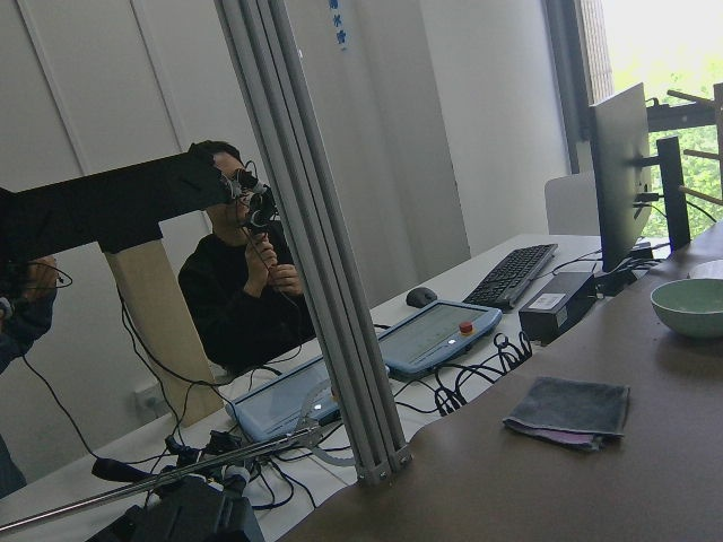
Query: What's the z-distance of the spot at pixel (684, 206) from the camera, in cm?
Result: About 106 cm.
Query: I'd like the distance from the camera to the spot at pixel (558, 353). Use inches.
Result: About 29 in.
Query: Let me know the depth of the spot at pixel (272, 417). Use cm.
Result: About 93 cm.
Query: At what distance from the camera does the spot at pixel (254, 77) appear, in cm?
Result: About 48 cm.
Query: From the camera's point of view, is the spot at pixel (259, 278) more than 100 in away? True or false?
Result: False.
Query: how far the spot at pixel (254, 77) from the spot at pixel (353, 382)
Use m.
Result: About 0.32 m.
